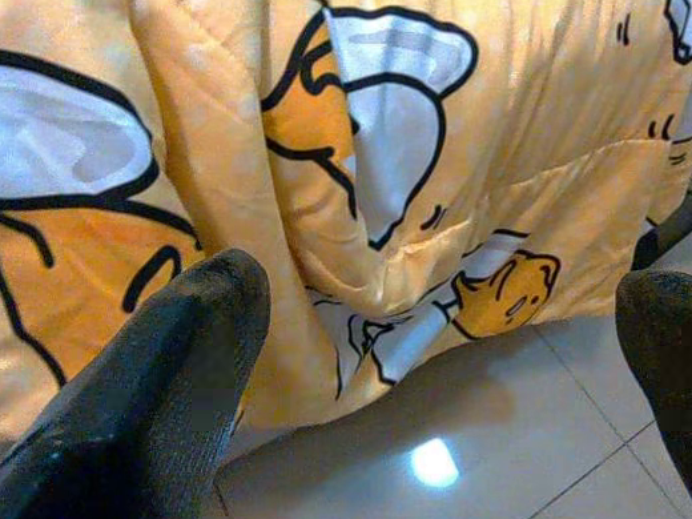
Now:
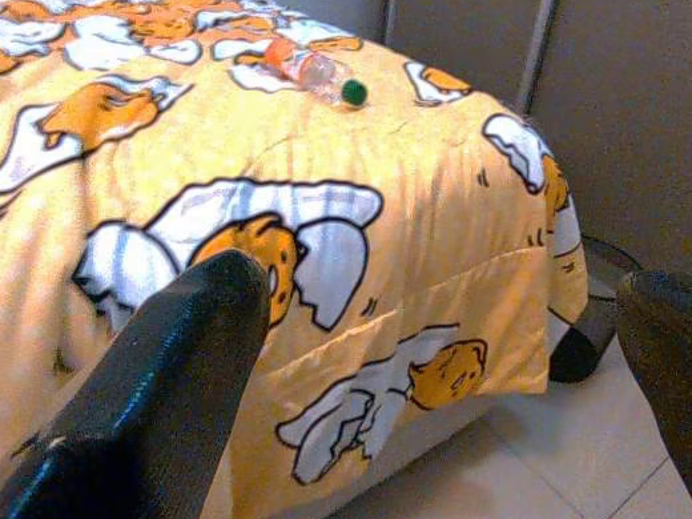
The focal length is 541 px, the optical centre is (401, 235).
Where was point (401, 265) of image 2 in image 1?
[485, 157]
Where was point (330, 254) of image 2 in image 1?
[385, 135]
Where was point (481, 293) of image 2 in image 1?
[573, 193]
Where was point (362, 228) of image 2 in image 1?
[439, 96]
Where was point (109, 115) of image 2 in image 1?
out of view
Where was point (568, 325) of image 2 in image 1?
[653, 226]
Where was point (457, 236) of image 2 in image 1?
[567, 116]
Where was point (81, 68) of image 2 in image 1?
out of view
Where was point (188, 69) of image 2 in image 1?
out of view
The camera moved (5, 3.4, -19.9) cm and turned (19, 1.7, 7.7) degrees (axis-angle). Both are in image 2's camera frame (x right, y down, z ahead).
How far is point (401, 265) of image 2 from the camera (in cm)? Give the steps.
Match in image 1: (485, 157)
Lens distortion: small
Without the rotation = (485, 157) rotated by (-19, -1.7, -7.7) degrees = (470, 328)
Shift in x = 470 - 401 = 69 px
Pixels from centre = 470 - 401 = 69 px
Depth = (focal length * move right - pixels from centre * move ahead) / shift = (541 * 5 - 69 * (-19.9)) / 69 = (2705 - (-1373.1)) / 69 = 4078.1 / 69 = 59.1 cm
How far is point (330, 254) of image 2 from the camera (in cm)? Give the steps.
Match in image 1: (385, 135)
Lens distortion: small
Without the rotation = (385, 135) rotated by (-19, -1.7, -7.7) degrees = (368, 320)
Shift in y = 320 - 254 = 66 px
Pixels from centre = 320 - 235 = 85 px
Depth = (focal length * move down - pixels from centre * move ahead) / shift = (541 * 3.4 - 85 * (-19.9)) / 66 = (1839.4 - (-1691.5)) / 66 = 3530.9 / 66 = 53.5 cm
